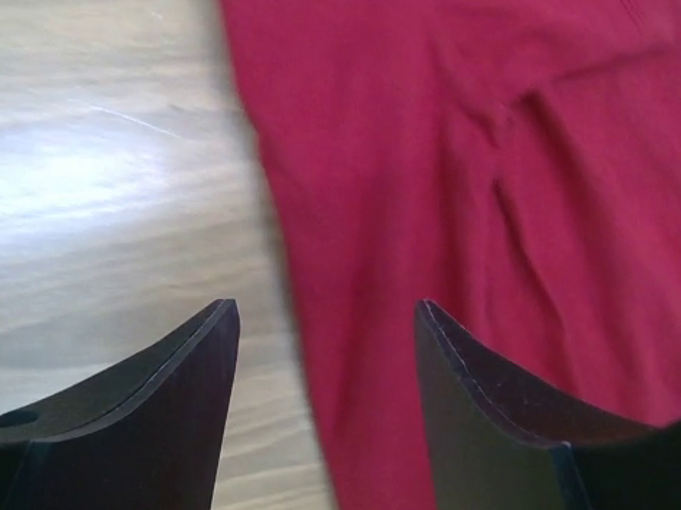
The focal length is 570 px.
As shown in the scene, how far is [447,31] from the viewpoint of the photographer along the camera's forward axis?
23.1cm

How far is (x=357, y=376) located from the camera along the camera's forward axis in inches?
9.43

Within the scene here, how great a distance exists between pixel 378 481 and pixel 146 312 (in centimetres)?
12.2

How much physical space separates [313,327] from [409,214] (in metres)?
0.062

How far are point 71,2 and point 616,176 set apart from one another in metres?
0.240

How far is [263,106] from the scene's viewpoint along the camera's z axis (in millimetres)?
219

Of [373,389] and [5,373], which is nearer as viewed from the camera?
[5,373]

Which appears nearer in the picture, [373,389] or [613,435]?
[613,435]

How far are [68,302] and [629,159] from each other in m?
0.250

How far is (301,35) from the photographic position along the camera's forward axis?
0.217 meters

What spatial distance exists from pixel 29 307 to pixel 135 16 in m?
0.115

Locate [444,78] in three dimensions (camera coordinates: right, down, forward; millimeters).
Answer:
(44, -74, 235)

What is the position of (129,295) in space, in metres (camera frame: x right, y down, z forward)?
(-0.081, 0.015, 0.218)

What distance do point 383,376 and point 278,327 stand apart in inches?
1.97

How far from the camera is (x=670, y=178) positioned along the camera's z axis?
26.8 centimetres

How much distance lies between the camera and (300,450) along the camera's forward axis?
240 millimetres

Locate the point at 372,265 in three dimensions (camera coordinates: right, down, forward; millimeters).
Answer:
(13, 4, 236)

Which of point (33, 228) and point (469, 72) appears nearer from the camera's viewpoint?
point (33, 228)

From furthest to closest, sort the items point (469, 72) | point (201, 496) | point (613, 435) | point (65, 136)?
point (469, 72)
point (65, 136)
point (201, 496)
point (613, 435)

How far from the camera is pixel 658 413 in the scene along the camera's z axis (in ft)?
0.910

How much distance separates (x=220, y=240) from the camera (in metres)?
0.225

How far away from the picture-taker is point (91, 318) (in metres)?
0.215

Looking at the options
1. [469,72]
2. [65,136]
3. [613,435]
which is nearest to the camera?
[613,435]
